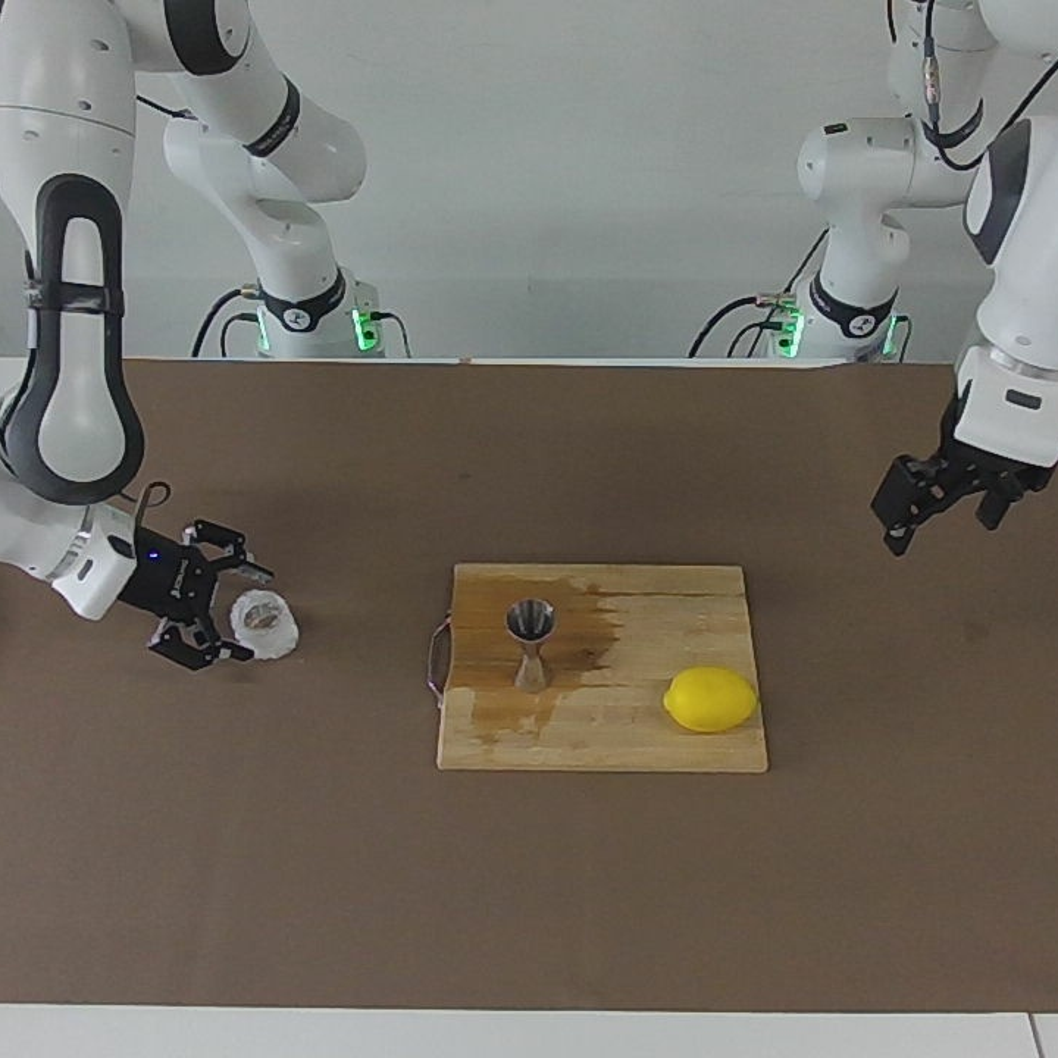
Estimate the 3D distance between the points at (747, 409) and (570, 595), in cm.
39.0
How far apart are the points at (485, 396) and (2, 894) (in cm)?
76.0
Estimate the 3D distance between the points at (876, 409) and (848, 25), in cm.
74.3
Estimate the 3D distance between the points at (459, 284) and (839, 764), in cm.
136.4
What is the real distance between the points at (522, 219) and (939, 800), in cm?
134.1
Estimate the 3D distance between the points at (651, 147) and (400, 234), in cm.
52.6
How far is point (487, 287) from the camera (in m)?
1.929
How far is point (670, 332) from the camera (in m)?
2.041
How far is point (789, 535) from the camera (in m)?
1.078
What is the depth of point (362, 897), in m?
0.830
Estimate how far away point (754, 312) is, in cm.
143.3
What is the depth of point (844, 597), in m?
1.029
